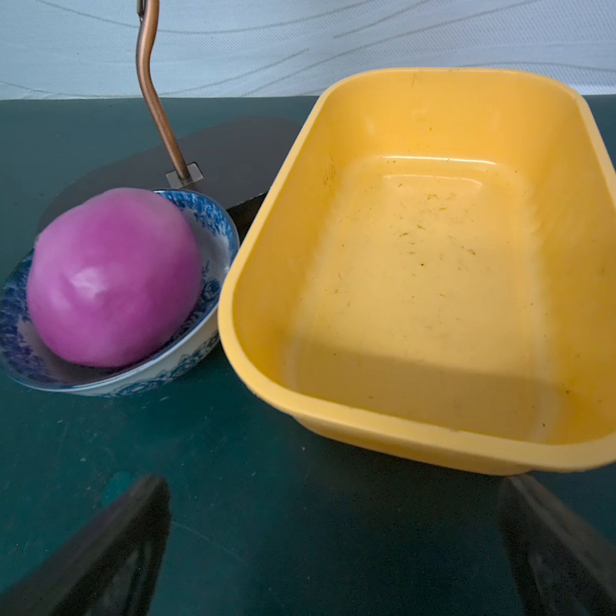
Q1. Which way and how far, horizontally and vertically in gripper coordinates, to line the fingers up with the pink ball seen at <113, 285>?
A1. Left by 9.5 cm, up by 2.6 cm

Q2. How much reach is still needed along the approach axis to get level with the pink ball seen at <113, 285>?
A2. Around 7.5 cm

